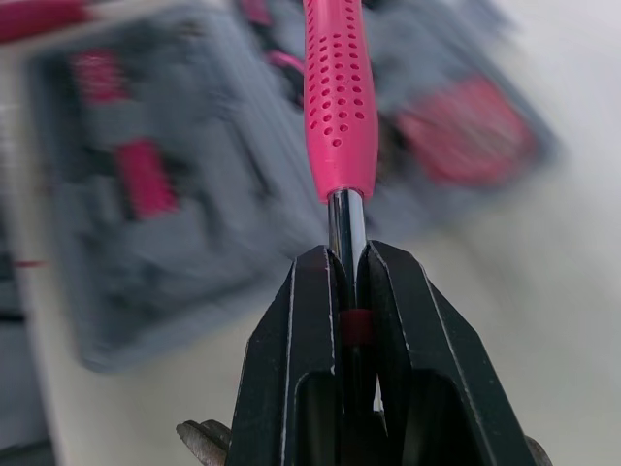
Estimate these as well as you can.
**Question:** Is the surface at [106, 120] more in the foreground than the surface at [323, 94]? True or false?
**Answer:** false

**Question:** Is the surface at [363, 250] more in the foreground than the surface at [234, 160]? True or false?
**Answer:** true

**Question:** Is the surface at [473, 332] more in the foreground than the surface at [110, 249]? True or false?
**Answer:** true

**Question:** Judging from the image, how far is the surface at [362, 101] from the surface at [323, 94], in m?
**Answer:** 0.012

